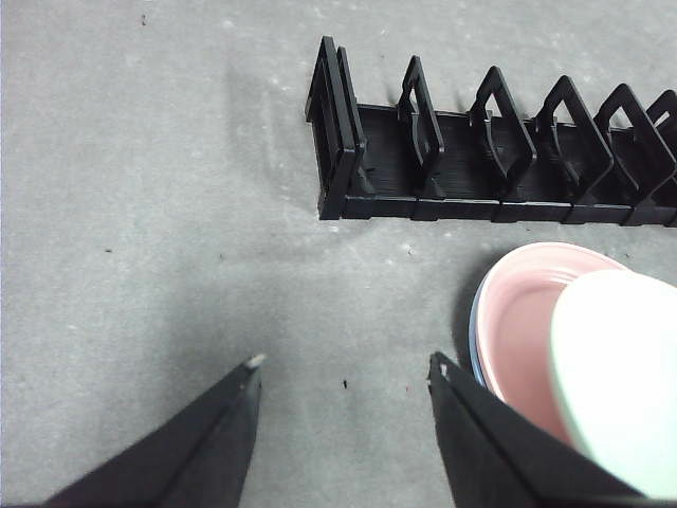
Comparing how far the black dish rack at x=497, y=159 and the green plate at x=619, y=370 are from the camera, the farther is the black dish rack.
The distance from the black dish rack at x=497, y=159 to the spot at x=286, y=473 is 31 cm.
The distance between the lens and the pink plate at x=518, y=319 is 38 cm.
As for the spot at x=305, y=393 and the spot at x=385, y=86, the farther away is the spot at x=385, y=86.
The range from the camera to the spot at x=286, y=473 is 28 cm.
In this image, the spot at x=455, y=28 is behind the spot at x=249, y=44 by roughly 11 cm.
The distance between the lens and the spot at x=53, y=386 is 27 cm.
